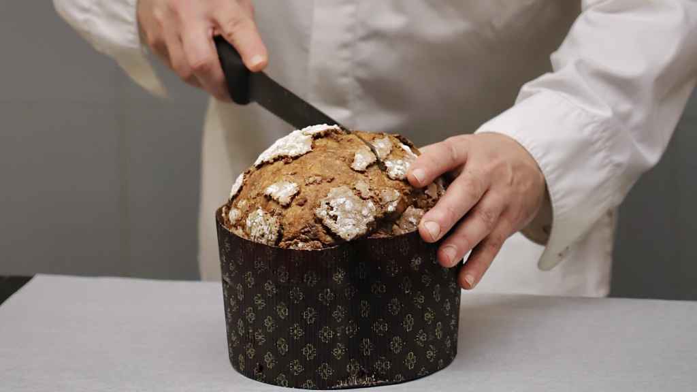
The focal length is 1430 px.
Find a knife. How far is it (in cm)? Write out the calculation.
Pixel: (270, 94)
Edges: (213, 38), (382, 164)
Span in pixels = √((382 - 213)² + (164 - 38)²) = 211 px
Real span ≈ 16.2 cm
Depth = focal length · real span / span in pixels = 1430 · 16.2 / 211 = 109.8 cm
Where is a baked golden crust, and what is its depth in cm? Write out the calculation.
Pixel: (327, 190)
Edges: (225, 205), (440, 182)
Span in pixels = √((440 - 225)² + (205 - 182)²) = 216 px
Real span ≈ 14.5 cm
Depth = focal length · real span / span in pixels = 1430 · 14.5 / 216 = 96.0 cm
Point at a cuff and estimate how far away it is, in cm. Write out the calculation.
Pixel: (561, 163)
Edges: (541, 92), (582, 234)
Span in pixels = √((582 - 541)² + (234 - 92)²) = 148 px
Real span ≈ 11.3 cm
Depth = focal length · real span / span in pixels = 1430 · 11.3 / 148 = 109.2 cm
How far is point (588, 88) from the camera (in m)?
1.096
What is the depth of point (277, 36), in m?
1.247
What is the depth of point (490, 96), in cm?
125.5
